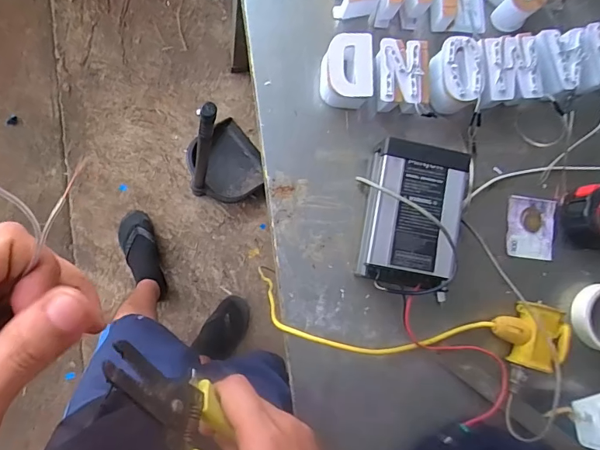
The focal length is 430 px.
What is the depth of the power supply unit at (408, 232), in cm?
54.9
